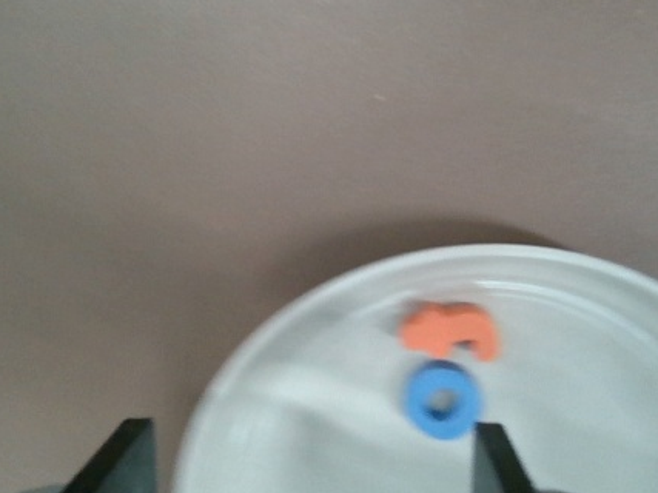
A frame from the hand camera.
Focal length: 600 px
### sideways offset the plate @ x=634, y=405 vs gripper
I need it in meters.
0.101 meters to the right, approximately.

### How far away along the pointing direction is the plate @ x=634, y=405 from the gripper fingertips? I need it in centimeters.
Still 2.9 centimeters.

